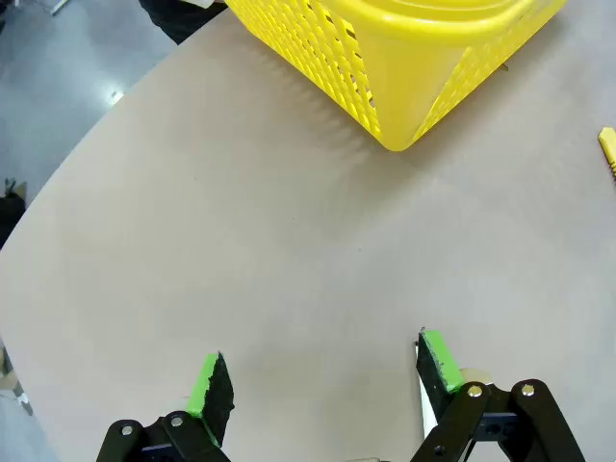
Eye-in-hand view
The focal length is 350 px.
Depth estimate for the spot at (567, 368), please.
8.0 inches
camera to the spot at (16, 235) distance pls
12.2 inches
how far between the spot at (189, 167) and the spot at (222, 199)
1.7 inches
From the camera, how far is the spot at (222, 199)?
10.6 inches
